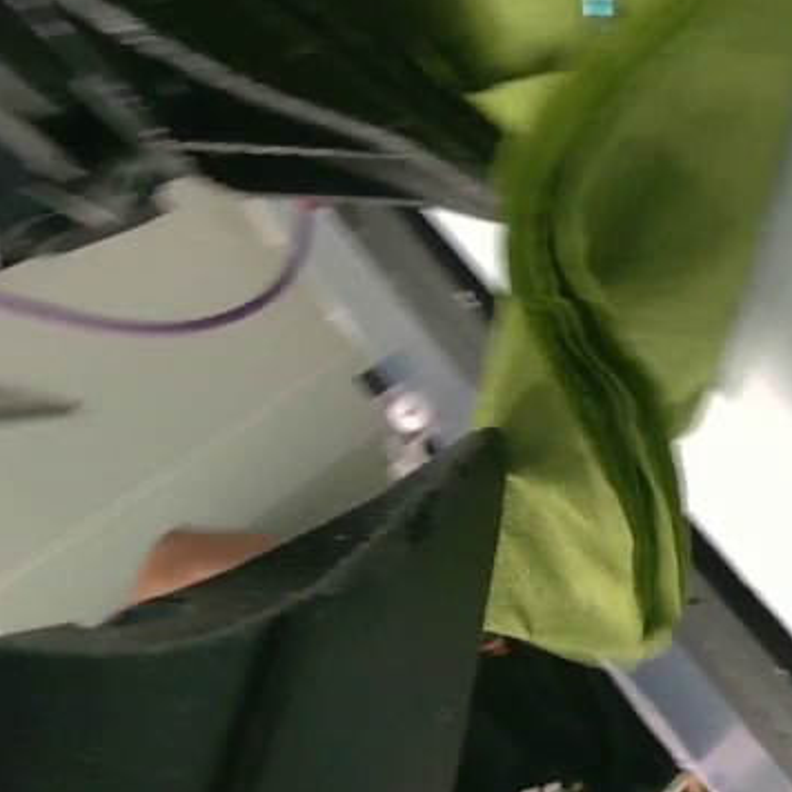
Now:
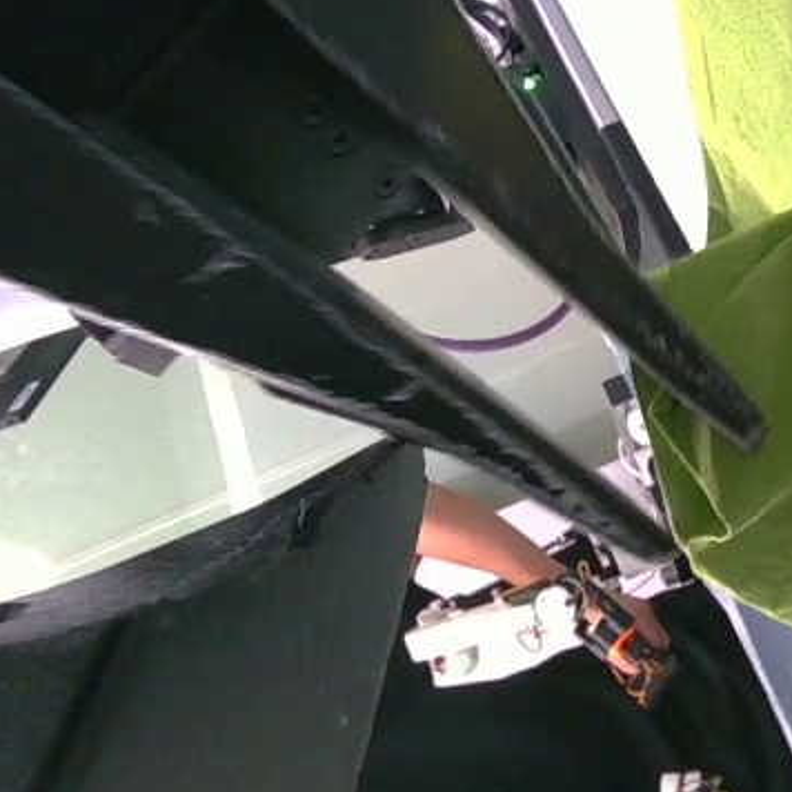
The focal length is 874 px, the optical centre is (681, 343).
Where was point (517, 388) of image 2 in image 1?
[273, 426]
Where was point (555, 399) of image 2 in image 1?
[318, 430]
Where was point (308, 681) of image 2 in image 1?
on the gripper
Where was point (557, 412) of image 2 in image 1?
[323, 443]
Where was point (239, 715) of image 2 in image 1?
on the gripper
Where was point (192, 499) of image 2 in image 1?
out of view
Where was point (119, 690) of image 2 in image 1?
on the gripper
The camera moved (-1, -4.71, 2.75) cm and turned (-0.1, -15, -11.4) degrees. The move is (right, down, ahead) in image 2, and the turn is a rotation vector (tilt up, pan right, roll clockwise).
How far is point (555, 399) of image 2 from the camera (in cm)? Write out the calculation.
Match in image 1: (318, 430)
Lens distortion: small
Without the rotation = (318, 430) rotated by (0.1, 15, 11.4) degrees = (555, 376)
Parallax in y = 376 - 399 = -23 px
Pixels from centre = 376 - 343 = 33 px
Depth = (focal length * move down - pixels from centre * move ahead) / parallax = (874 * (-4.71) - 33 * 2.75) / (-23) = (-4116.54 - 90.75) / (-23) = -4207.29 / (-23) = 182.9 cm
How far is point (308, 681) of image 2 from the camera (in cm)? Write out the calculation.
Match in image 1: it moves with the camera, so can't triangulate
Depth: about 10.3 cm
